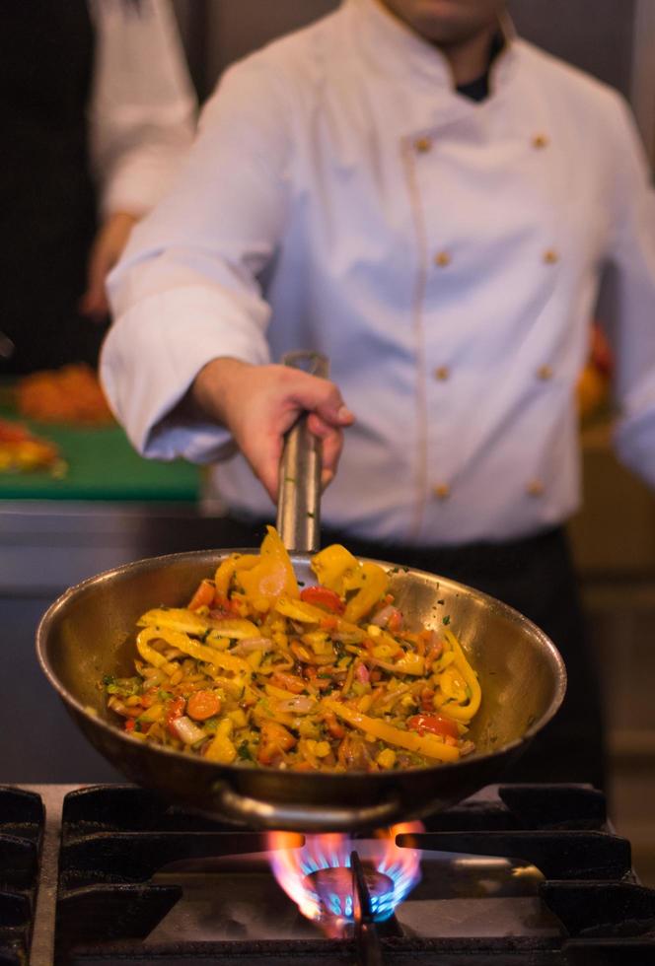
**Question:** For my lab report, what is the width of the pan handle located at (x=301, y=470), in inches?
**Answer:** 1.0

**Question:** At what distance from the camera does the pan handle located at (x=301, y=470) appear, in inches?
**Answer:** 49.8

